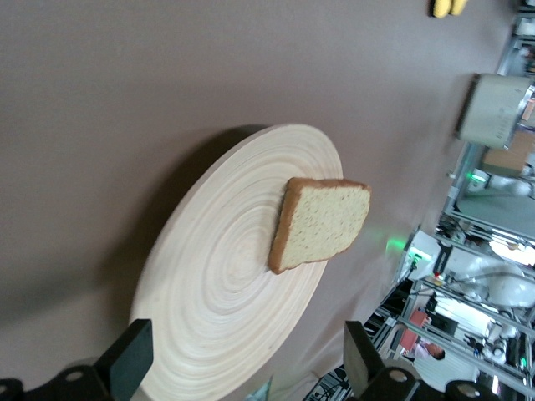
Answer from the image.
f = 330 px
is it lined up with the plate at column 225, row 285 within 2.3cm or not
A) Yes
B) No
B)
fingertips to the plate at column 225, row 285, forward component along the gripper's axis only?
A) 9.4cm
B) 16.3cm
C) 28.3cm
B)
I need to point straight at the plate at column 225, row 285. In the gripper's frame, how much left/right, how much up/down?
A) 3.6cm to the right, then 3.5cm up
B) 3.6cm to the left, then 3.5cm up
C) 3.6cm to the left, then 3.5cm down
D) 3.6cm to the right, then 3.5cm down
C)
